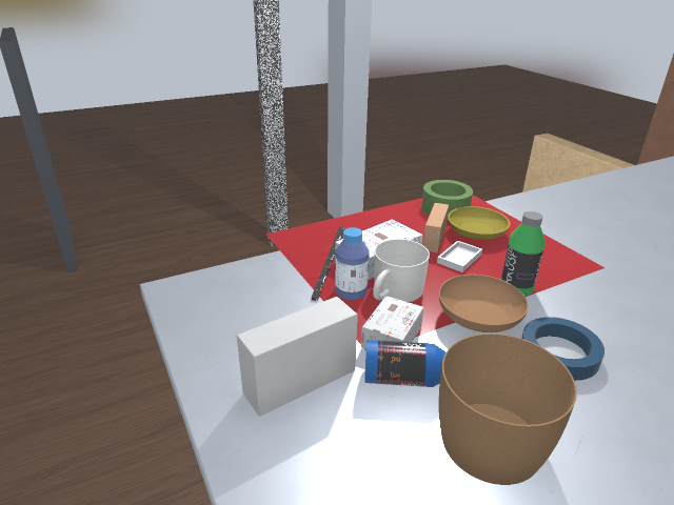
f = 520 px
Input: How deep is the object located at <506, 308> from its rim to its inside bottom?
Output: 3.1 cm.
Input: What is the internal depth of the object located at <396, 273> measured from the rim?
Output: 6.7 cm.
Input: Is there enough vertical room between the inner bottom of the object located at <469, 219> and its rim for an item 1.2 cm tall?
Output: Yep.
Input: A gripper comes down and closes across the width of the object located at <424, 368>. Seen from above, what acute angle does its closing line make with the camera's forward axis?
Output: 4°.
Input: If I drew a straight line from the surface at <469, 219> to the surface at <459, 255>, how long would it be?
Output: 14.3 cm.
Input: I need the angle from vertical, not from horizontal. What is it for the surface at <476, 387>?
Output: 11°.
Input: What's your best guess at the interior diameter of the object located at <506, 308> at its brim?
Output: 12.9 cm.
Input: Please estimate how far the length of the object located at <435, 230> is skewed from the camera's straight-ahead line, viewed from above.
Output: 18°.
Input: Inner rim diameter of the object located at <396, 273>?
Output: 8.6 cm.
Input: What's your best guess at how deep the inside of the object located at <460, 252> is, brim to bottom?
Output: 1.0 cm.
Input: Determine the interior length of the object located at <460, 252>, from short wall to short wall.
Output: 7.2 cm.
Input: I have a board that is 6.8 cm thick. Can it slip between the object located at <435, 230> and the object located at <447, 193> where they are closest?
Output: Nope.
